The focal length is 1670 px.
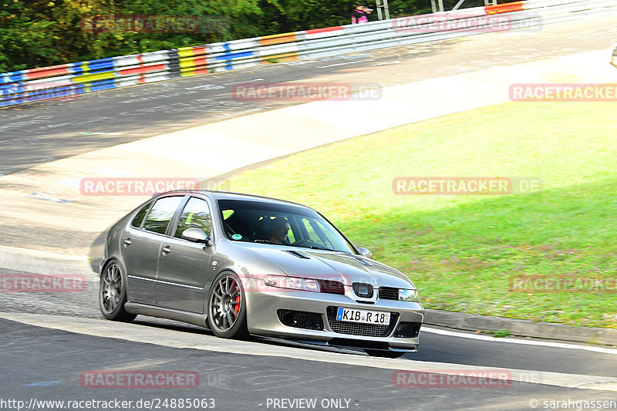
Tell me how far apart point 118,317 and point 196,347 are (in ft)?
15.2

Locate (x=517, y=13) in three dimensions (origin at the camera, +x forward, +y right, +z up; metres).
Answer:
(73.19, 9.15, 8.42)

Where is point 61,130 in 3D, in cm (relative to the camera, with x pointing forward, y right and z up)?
(4659, -690, 209)

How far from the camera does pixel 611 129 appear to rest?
1599 inches

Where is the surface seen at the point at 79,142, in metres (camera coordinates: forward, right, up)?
(43.81, -6.00, 1.66)

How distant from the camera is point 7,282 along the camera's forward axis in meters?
22.0

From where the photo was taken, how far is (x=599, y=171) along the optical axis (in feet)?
111

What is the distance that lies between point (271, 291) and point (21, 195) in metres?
21.1

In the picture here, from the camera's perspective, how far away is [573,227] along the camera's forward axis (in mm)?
27156

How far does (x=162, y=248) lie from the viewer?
56.6ft

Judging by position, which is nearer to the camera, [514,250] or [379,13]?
[514,250]

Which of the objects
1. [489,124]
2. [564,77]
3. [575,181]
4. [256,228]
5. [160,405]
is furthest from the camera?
[564,77]

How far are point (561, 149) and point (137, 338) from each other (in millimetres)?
24476

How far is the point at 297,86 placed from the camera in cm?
5544

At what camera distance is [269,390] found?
11.0 m

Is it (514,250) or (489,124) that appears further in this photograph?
(489,124)

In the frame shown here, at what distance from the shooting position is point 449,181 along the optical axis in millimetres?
34812

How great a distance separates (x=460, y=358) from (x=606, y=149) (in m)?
21.4

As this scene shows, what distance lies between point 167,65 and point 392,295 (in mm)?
47356

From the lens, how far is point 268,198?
61.0 ft

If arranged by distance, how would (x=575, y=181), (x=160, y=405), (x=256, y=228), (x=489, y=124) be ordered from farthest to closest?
(x=489, y=124)
(x=575, y=181)
(x=256, y=228)
(x=160, y=405)

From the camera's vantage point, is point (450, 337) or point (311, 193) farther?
point (311, 193)

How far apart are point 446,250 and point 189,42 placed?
46.8 metres
